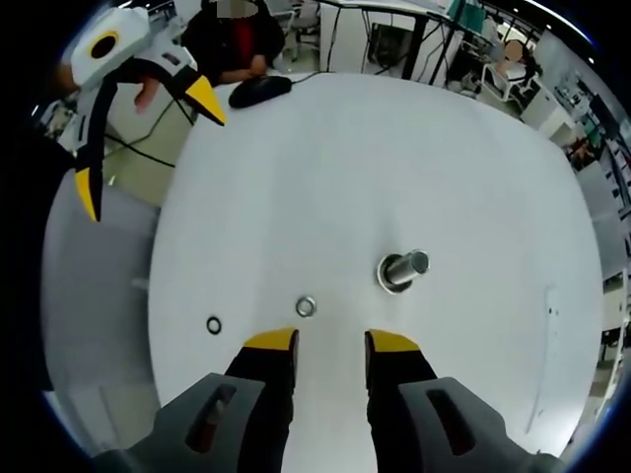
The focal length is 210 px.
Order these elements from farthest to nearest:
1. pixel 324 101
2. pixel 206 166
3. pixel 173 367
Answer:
pixel 324 101
pixel 206 166
pixel 173 367

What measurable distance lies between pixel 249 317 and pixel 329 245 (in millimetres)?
105

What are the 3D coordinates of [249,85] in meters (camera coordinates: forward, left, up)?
(0.255, 0.119, 0.254)

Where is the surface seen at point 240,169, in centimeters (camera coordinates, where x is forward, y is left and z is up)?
(23.3, 10.2, 8.8)

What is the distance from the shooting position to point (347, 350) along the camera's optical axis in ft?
0.567

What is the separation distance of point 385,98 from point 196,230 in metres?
0.350

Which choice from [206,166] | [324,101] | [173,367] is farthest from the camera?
[324,101]

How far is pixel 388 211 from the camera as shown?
0.217 metres

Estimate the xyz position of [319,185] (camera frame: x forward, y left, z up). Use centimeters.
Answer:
(22.5, 0.4, 6.2)

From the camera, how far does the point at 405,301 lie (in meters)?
0.187

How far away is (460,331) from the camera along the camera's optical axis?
0.175 metres

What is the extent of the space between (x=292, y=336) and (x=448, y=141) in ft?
1.100

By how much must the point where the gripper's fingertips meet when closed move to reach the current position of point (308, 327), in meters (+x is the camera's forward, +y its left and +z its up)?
(0.054, 0.018, -0.017)

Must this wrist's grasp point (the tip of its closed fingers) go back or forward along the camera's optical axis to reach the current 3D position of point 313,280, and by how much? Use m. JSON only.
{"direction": "forward", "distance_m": 0.068}

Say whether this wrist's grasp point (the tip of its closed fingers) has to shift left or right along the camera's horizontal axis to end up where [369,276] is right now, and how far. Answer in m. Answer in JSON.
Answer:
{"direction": "right", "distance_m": 0.040}

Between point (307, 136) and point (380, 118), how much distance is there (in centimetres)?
11.6

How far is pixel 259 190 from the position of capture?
0.223 metres

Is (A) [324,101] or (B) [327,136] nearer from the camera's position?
(B) [327,136]

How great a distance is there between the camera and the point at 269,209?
0.216 m

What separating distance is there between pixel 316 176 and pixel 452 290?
0.641 feet

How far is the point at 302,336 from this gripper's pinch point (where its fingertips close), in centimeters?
6.2

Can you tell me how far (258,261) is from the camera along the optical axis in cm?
19.8

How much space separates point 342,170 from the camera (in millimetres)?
232

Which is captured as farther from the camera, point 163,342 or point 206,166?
point 206,166

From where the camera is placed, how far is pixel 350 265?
0.198 meters

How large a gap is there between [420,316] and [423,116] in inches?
12.01

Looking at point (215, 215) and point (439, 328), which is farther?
point (215, 215)
